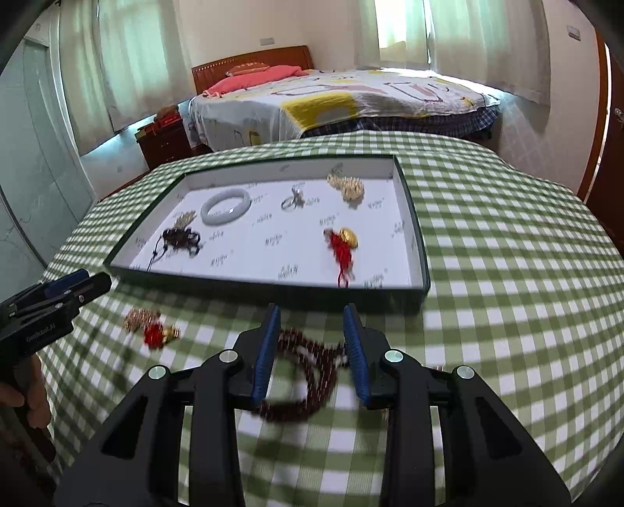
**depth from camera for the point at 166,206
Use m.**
The depth is 0.312m.

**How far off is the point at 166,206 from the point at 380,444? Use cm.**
Roughly 37.9cm.

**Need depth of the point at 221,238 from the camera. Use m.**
I'd say 0.255m.

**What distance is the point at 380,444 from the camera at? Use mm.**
It's roughly 103mm from the lens.

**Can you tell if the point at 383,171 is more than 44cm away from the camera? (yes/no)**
No

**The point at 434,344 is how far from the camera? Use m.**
Approximately 0.143m.

